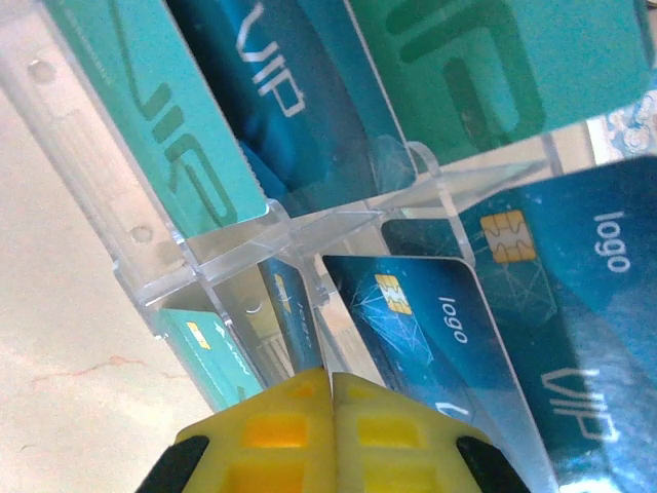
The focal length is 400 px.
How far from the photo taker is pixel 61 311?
0.477ft

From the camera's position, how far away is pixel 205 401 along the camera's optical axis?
0.535ft

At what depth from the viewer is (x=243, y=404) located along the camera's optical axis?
0.246ft

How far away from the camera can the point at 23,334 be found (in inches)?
5.66

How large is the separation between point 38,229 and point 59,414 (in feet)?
0.231

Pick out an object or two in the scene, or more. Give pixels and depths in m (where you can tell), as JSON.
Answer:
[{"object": "cards", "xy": [426, 313]}, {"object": "tray", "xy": [103, 185], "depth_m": 0.140}]

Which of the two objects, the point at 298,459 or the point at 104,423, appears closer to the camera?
the point at 298,459

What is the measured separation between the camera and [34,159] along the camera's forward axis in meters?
0.136

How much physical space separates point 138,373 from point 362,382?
4.34 inches

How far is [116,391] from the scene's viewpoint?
155 millimetres

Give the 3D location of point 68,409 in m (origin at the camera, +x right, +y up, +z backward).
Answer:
(-0.098, -0.062, -0.152)

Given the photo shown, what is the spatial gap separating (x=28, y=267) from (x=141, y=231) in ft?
0.134

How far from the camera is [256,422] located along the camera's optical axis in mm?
71

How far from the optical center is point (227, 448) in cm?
6.1

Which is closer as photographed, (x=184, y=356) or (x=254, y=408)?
(x=254, y=408)

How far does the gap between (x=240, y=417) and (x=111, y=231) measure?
0.103m

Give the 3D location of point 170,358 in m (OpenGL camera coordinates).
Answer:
(-0.061, -0.044, -0.157)
